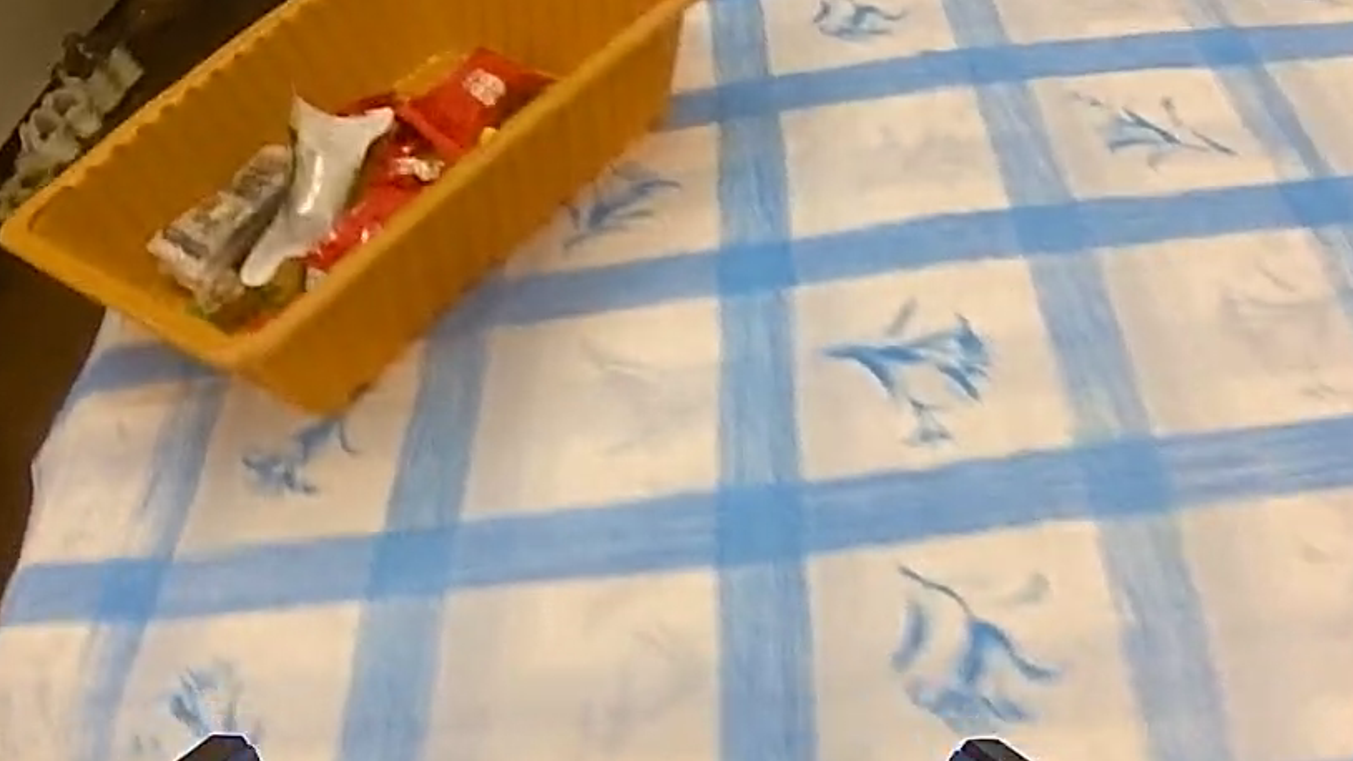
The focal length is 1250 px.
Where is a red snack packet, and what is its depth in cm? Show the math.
Pixel: (472, 85)
Opposite edges: (421, 136), (518, 62)
Size in pixels = sqrt((518 - 421)**2 + (136 - 62)**2) = 122 px
Actual size ~ 5.7 cm
Depth = focal length * actual size / size in pixels = 1250 * 5.7 / 122 = 58.4 cm
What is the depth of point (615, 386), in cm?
43.4
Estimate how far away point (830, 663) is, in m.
0.340
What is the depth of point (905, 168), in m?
0.477
